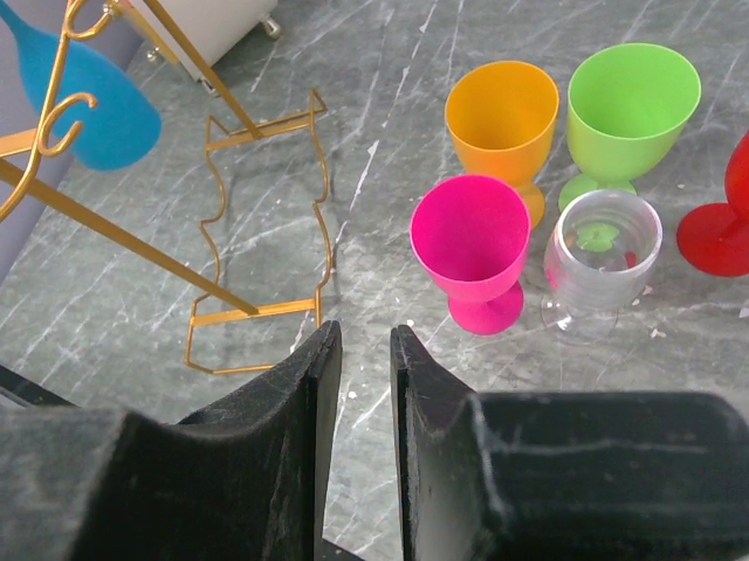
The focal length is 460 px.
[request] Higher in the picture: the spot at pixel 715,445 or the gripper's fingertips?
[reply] the gripper's fingertips
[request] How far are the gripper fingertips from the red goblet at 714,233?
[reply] 418 mm
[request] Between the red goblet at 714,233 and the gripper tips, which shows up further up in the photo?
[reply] the red goblet at 714,233
